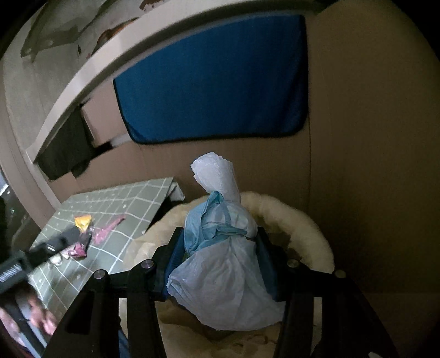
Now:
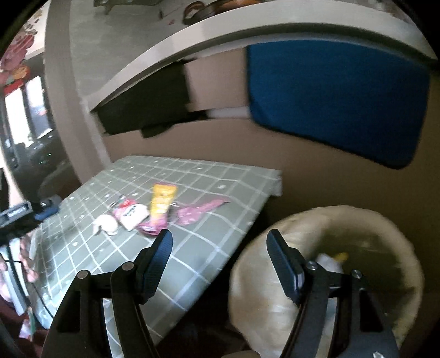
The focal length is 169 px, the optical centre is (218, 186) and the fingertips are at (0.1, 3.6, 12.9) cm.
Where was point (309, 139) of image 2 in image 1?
[182, 141]
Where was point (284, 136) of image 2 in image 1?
[163, 145]
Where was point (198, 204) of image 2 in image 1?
[107, 225]
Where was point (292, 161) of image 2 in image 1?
[179, 165]
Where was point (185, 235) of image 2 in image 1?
[97, 253]
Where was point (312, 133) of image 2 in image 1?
[180, 135]
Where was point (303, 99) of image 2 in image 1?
[162, 107]
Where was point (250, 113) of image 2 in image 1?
[130, 135]
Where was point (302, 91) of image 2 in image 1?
[159, 101]
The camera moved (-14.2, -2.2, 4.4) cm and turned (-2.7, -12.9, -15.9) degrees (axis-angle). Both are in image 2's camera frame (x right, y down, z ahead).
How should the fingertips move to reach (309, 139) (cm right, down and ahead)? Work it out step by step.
In image 1: (182, 141)
Lens distortion: too large to triangulate
Depth ≈ 28.3 cm
Right of the camera ≈ 17.6 cm
Down from the camera ≈ -8.9 cm
Offset = (right, down, depth) − fingertips = (17.6, -8.9, 28.3) − (0.1, 3.6, 12.9) = (17.5, -12.5, 15.4) cm
If I closed now, would that point be between the fingertips? no
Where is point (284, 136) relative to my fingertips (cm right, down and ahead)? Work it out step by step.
In image 1: (163, 145)
Lens distortion: too large to triangulate
Depth ≈ 31.1 cm
Right of the camera ≈ 13.3 cm
Down from the camera ≈ -10.0 cm
Offset = (right, down, depth) − fingertips = (13.3, -10.0, 31.1) − (0.1, 3.6, 12.9) = (13.2, -13.6, 18.2) cm
If I closed now, would that point be between the fingertips? no
